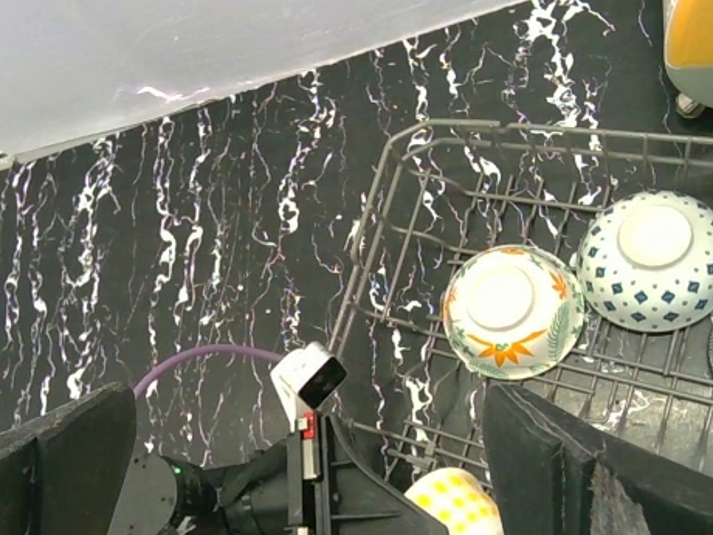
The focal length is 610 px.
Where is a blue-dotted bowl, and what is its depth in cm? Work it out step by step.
Pixel: (656, 264)
Edge pixels: (633, 195), (677, 328)
Size in the image = √((677 − 633)² + (328 − 195)²) = 140 px
True size ≈ 10.8 cm
Distance = focal length × true size / size in the image = 610 × 10.8 / 140 = 47.1 cm
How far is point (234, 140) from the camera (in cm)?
73.8
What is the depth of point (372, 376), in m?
0.592
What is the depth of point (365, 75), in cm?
67.8
